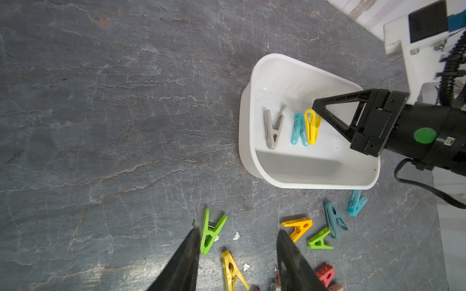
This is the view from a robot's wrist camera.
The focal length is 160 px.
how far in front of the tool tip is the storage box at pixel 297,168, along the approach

About 0.168 meters.

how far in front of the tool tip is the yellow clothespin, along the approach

About 0.186 meters.

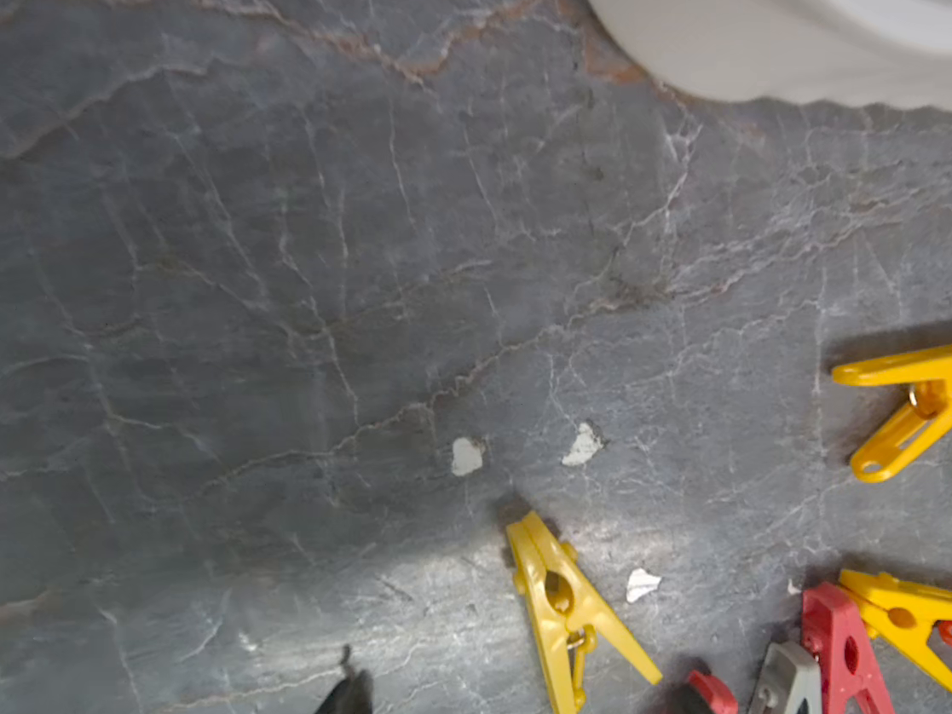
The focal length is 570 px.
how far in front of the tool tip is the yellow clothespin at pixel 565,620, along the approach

About 0.035 meters.

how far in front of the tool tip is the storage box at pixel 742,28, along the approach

About 0.046 meters.

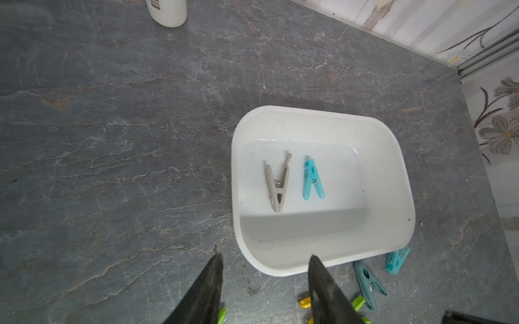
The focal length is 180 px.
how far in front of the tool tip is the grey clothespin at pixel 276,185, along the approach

About 0.141 meters.

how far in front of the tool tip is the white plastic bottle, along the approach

About 0.230 meters.

